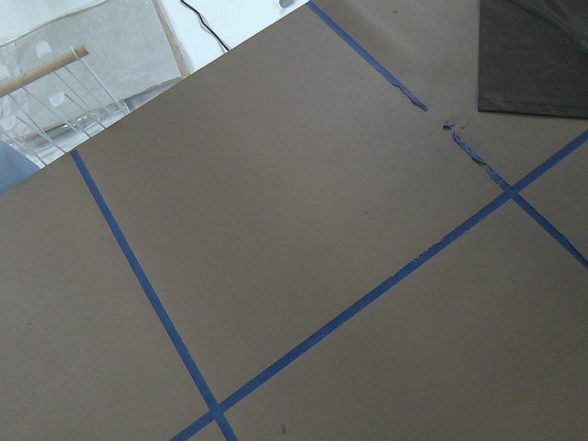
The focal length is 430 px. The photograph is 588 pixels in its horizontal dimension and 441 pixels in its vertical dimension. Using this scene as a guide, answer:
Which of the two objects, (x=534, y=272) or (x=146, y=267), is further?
(x=146, y=267)

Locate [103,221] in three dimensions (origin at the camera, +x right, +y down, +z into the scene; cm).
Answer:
(-24.3, -0.1, 54.3)

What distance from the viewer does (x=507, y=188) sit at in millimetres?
490

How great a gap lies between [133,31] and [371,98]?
50.0 centimetres

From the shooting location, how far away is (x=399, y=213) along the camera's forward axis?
49.6 centimetres

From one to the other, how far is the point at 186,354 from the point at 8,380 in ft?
0.690

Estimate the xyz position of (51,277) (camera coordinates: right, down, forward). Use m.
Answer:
(-0.298, 0.066, 0.524)

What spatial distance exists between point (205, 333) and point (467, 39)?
0.506 metres

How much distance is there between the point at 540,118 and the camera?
0.517 m

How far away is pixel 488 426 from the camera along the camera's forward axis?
40.5 cm

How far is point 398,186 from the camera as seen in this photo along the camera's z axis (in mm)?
509

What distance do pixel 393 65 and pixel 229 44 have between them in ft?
1.087

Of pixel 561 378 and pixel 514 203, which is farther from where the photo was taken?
pixel 514 203

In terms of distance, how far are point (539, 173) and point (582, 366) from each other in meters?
0.212

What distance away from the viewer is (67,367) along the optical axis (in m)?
0.479

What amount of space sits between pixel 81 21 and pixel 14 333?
61.4cm

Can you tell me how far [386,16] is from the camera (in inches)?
23.85

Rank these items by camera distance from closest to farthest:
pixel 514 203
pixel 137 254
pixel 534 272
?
pixel 534 272, pixel 514 203, pixel 137 254

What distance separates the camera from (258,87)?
0.590 m

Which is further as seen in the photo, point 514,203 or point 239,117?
point 239,117

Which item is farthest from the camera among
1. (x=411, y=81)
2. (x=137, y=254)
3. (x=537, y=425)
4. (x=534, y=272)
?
(x=411, y=81)

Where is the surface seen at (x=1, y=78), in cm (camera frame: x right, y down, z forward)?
(-54.2, -26.7, 78.5)

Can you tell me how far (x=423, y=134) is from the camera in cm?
53.0
